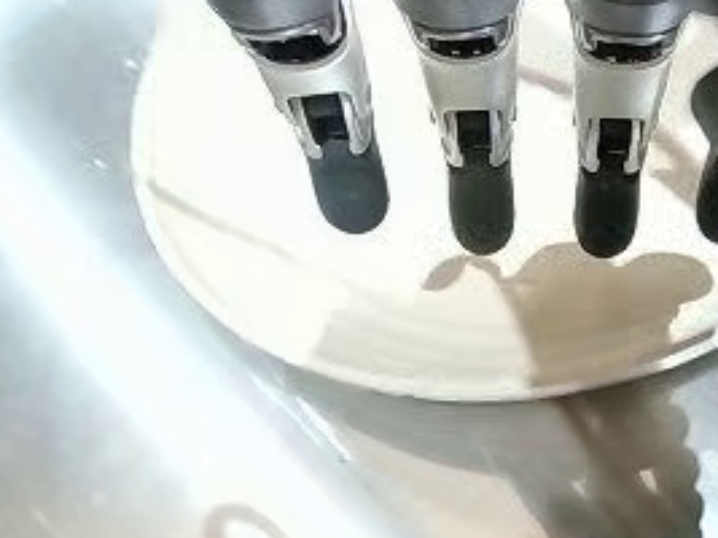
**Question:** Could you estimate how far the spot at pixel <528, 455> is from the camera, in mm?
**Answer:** 171

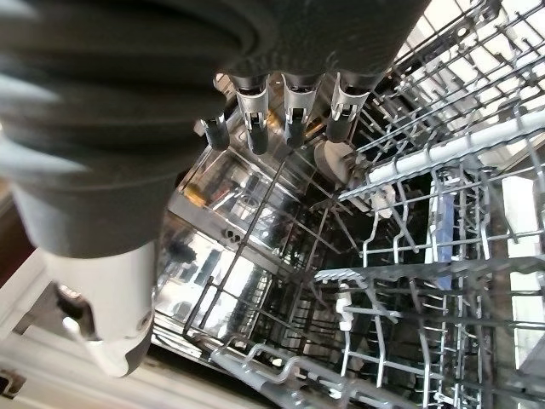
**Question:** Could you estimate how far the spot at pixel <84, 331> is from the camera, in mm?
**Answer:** 71

